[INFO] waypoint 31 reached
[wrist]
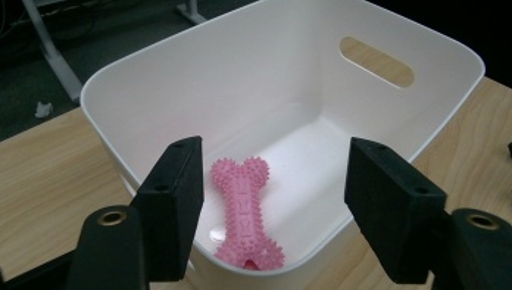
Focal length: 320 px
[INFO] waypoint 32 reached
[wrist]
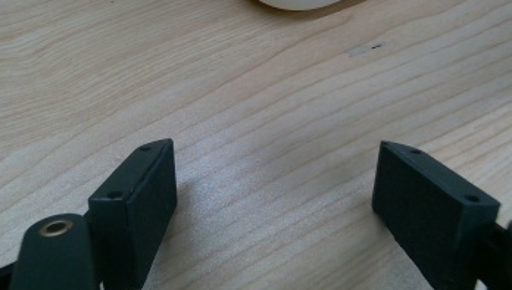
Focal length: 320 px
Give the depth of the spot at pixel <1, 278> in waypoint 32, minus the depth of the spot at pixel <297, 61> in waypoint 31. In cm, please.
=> -30.5 cm
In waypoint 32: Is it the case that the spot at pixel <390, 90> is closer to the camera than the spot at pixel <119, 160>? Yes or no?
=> no
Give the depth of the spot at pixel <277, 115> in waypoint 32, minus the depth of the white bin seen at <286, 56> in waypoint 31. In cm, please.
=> -22.8 cm
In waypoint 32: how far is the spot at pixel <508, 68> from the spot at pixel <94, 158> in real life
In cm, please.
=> 17.5 cm
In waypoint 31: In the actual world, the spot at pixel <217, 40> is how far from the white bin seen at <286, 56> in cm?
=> 10.4 cm
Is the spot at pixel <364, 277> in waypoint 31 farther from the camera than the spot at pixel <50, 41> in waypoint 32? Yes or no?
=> yes
